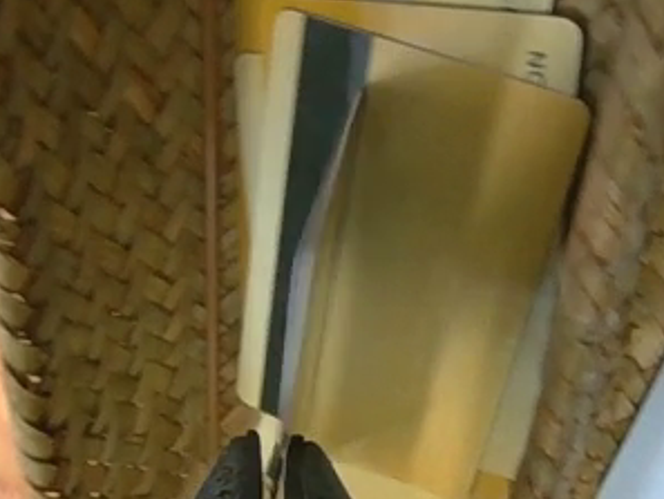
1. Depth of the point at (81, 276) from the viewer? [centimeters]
16.0 cm.
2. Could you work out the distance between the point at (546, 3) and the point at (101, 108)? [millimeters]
72 mm.
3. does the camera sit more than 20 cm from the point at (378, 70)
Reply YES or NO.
NO.
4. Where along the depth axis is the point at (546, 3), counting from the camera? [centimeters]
14.7 cm.
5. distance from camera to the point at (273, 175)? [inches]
7.1 in.
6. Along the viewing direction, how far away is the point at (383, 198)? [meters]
0.172 m.
